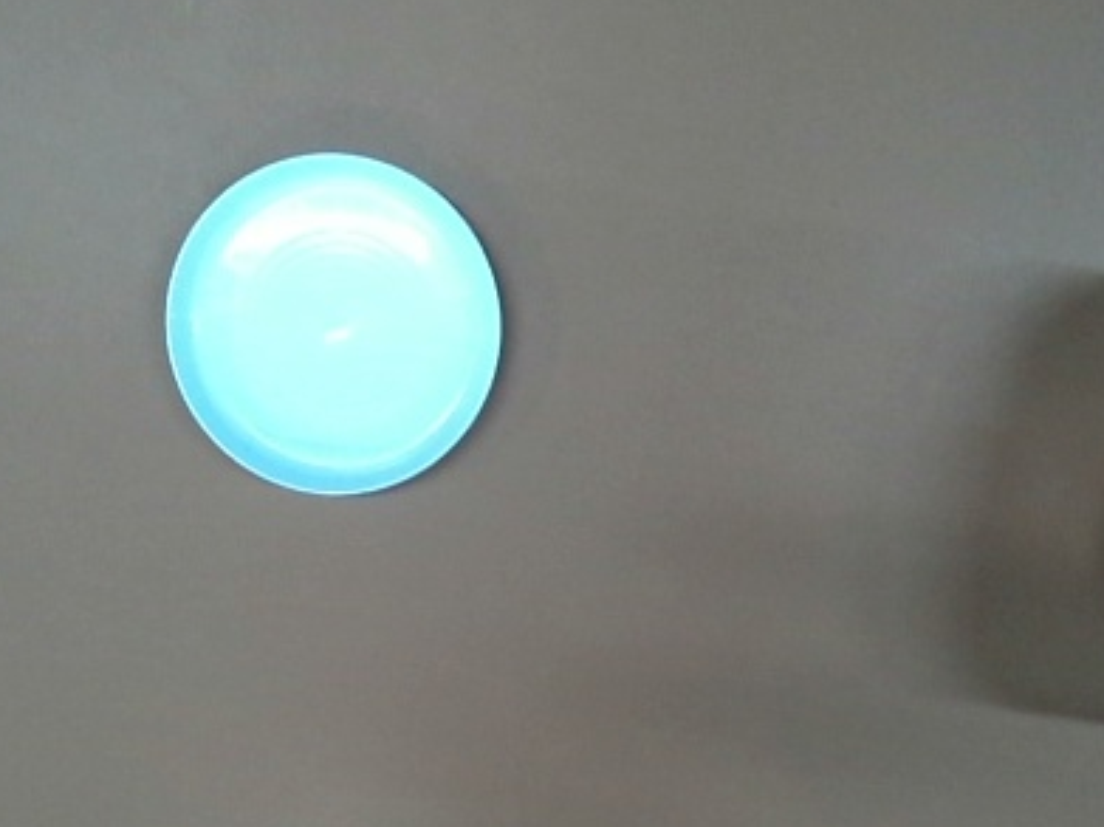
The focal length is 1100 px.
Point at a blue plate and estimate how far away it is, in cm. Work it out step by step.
Position in the image: (337, 323)
Edges: (333, 153), (333, 495)
Span in the image = 495 - 153 = 342 px
Physical span ≈ 18.7 cm
Depth = focal length · physical span / span in the image = 1100 · 18.7 / 342 = 60.1 cm
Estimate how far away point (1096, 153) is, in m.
0.599
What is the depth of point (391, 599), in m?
0.649
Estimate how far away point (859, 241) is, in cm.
60.9
